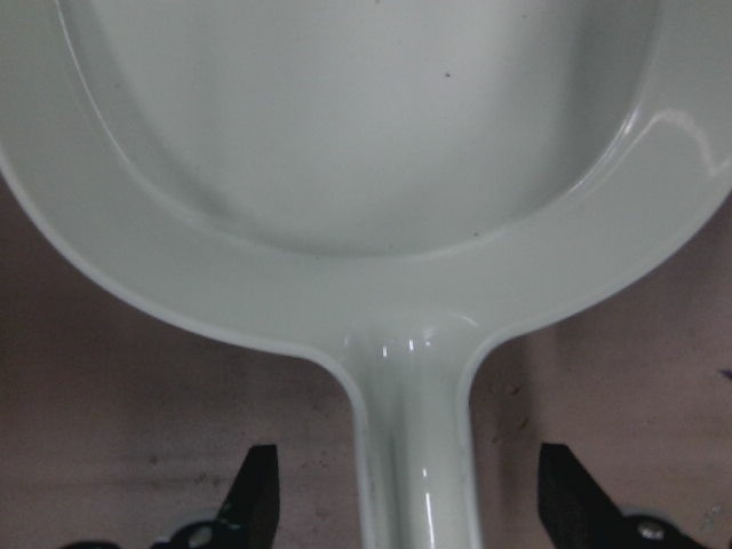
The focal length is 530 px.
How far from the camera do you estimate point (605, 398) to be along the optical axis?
0.206 metres

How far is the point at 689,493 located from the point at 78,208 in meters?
0.243

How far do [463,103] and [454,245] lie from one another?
0.049 m

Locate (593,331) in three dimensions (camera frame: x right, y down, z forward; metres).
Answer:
(0.085, 0.021, 0.201)

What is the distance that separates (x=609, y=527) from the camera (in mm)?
111

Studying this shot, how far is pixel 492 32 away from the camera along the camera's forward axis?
181 millimetres

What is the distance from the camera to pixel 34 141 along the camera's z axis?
0.469 feet

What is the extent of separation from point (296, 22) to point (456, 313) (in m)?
0.113

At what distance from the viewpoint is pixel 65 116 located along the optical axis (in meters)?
0.160

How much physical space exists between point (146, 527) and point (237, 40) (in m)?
0.188

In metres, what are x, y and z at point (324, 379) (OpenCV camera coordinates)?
(-0.017, 0.040, 0.203)

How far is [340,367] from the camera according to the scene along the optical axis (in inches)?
5.24

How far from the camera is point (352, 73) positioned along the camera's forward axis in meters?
0.183

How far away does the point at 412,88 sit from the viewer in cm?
18.4

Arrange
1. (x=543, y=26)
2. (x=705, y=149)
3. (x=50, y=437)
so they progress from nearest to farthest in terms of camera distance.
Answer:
(x=705, y=149) → (x=543, y=26) → (x=50, y=437)

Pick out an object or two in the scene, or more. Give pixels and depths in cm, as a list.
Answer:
- dustpan handle [418,458]: 12.6 cm

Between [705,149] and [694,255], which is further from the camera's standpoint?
[694,255]
